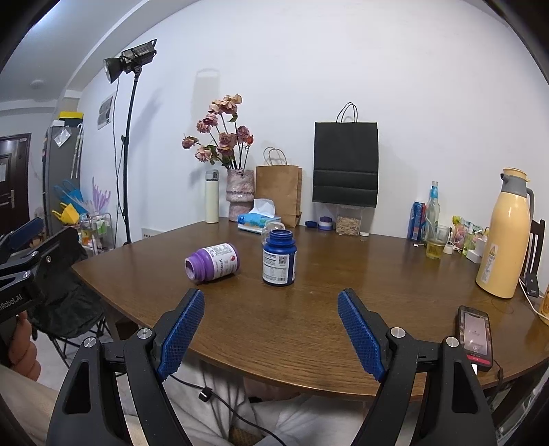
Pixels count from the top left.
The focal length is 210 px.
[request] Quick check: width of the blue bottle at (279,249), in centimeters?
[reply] 6 centimeters
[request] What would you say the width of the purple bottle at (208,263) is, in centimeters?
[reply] 6 centimeters
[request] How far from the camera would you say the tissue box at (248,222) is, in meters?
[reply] 0.77 meters
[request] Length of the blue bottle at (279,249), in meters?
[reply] 0.10 meters
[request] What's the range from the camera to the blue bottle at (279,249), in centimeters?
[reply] 37 centimeters
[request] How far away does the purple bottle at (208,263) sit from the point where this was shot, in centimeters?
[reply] 37 centimeters
